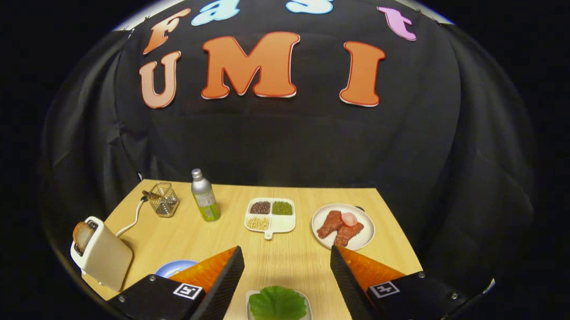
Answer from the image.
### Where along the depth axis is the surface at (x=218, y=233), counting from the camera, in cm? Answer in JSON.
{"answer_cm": 45}

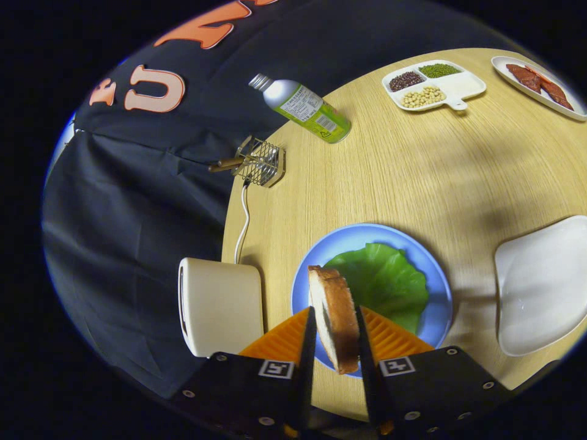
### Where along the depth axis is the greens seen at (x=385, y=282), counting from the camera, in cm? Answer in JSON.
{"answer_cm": 17}

